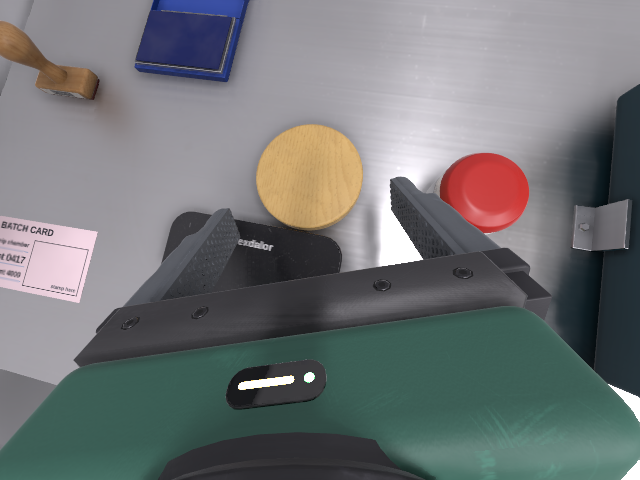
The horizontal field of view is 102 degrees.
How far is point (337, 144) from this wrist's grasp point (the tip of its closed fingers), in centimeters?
8.9

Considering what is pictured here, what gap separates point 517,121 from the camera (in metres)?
0.252

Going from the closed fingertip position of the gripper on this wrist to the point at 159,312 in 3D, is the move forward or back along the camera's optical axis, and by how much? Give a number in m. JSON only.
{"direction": "back", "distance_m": 0.108}

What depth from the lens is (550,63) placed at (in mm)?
256

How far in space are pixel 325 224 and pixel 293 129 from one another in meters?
0.096

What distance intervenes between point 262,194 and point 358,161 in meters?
0.093

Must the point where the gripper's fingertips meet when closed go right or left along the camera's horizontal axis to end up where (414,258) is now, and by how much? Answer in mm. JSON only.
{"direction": "right", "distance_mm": 95}

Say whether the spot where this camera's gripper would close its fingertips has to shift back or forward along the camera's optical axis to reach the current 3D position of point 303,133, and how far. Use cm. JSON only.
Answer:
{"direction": "forward", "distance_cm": 6.1}

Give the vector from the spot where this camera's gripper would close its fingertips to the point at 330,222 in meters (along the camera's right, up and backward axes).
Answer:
(0.015, -0.006, -0.049)

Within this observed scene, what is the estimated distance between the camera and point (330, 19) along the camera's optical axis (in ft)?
0.938

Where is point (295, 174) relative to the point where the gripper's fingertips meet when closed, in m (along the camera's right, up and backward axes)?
(-0.016, 0.039, -0.056)

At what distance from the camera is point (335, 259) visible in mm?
235

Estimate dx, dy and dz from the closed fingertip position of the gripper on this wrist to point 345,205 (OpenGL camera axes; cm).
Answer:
(2.9, 0.9, -4.8)

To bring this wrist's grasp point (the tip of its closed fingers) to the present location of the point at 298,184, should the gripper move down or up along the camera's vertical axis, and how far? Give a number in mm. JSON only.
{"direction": "up", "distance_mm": 29}

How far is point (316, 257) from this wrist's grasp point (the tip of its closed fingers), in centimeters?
6.4

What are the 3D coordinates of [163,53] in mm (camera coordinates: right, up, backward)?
(-171, 204, -286)

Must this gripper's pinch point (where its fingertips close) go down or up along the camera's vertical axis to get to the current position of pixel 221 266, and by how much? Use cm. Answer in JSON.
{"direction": "down", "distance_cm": 3.7}

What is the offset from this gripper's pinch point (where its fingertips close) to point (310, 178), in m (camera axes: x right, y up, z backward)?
(-0.003, 0.034, -0.054)

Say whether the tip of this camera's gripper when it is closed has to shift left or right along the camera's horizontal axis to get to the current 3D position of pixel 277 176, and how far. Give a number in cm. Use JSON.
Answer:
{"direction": "left", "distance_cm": 3.3}

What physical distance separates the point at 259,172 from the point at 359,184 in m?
0.093
